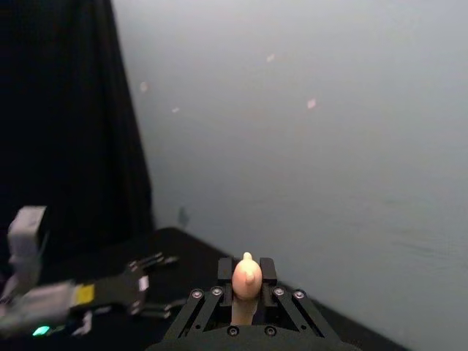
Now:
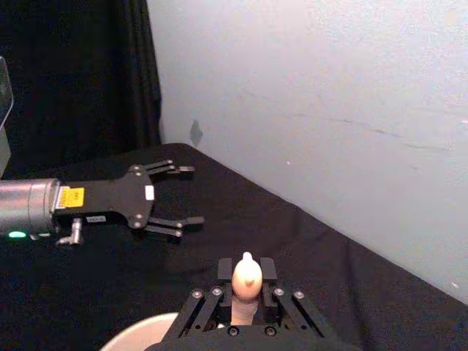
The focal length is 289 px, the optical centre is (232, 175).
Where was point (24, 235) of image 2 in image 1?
[46, 330]
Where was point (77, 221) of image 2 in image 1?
[88, 314]
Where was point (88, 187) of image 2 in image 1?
[96, 284]
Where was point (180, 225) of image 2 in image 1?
[167, 308]
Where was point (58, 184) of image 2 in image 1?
[74, 284]
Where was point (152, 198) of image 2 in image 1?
[145, 288]
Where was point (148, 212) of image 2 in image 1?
[142, 299]
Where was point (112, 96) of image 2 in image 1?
[109, 192]
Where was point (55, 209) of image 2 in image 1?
[72, 306]
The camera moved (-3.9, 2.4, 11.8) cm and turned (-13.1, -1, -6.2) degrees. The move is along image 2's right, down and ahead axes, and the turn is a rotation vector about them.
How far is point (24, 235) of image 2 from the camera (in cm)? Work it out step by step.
In image 1: (46, 330)
Lens distortion: small
Without the rotation = (46, 330) rotated by (13.1, 1, 6.2) degrees = (57, 234)
Shift in x = 57 - 24 = 33 px
Pixels from centre = 57 - 232 = -175 px
Depth = (focal length · move right - pixels from centre · move ahead) / shift = (289 · (-3.9) - (-175) · 11.8) / 33 = (-1127.1 - (-2065)) / 33 = 937.9 / 33 = 28.4 cm
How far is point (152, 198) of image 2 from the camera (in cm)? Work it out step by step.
In image 1: (145, 288)
Lens distortion: small
Without the rotation = (145, 288) rotated by (13.1, 1, 6.2) degrees = (148, 208)
Shift in y = 208 - 198 = 10 px
Pixels from centre = 208 - 175 = 33 px
Depth = (focal length · move down - pixels from centre · move ahead) / shift = (289 · 2.4 - 33 · 11.8) / 10 = (693.6 - 389.4) / 10 = 304.2 / 10 = 30.4 cm
